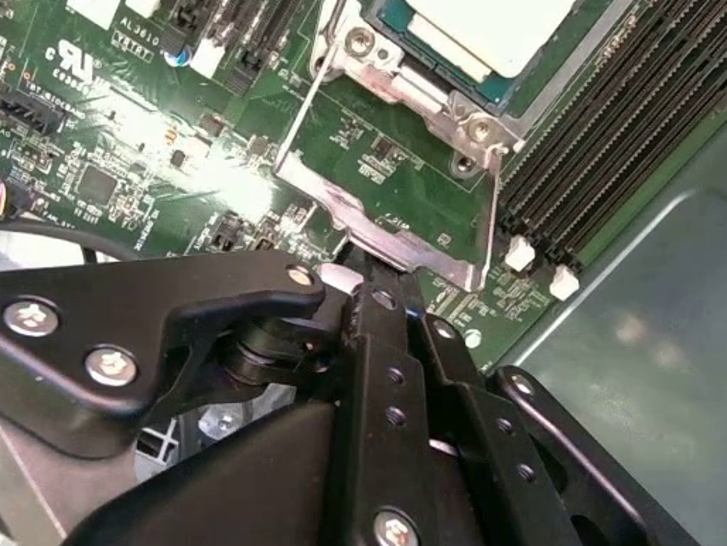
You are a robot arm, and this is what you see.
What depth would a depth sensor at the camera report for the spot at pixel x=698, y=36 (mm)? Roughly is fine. 177 millimetres.
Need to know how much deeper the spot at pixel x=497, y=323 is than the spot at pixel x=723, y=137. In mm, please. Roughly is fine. 32 millimetres.
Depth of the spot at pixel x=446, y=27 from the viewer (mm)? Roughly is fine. 166 millimetres.
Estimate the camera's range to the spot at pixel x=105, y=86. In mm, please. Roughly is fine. 176 millimetres.
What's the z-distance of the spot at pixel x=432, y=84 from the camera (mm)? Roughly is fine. 176 millimetres.
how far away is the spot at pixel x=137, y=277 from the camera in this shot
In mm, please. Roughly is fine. 90 millimetres.
